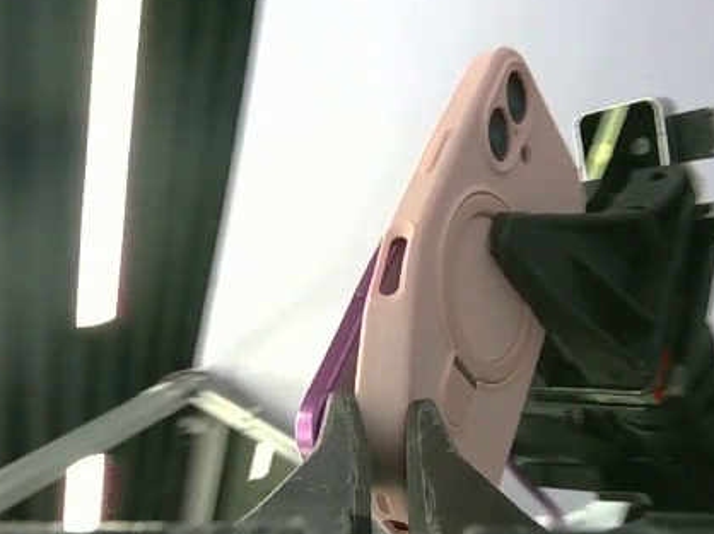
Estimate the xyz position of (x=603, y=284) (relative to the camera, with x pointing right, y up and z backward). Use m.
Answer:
(0.084, -0.006, -0.224)

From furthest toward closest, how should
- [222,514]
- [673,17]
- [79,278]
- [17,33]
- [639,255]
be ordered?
1. [222,514]
2. [79,278]
3. [17,33]
4. [673,17]
5. [639,255]

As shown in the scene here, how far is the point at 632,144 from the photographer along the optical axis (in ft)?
1.004

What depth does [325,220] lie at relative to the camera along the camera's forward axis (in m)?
0.823

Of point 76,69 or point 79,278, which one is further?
point 79,278

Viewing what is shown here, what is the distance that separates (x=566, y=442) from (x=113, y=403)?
262.2 cm

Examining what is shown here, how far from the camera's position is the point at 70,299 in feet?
7.359

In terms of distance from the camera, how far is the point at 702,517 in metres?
0.290

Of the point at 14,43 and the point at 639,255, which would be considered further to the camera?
the point at 14,43

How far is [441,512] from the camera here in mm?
81

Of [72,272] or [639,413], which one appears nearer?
[639,413]

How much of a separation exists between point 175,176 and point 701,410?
235.5cm

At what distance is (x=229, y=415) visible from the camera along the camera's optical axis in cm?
96.8

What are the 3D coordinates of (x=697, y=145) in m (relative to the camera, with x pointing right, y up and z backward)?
(0.157, 0.056, -0.302)

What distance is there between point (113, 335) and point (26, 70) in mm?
1032

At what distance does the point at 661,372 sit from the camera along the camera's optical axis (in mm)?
229

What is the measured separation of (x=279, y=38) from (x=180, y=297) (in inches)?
83.94

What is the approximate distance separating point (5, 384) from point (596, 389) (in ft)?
7.472

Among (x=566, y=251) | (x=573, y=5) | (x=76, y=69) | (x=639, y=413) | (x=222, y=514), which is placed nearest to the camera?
(x=566, y=251)

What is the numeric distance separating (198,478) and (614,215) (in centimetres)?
343.3

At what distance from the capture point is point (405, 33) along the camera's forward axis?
70.5 cm

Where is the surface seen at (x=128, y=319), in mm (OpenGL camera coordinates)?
(-852, -202, -2557)

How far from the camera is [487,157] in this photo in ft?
0.603
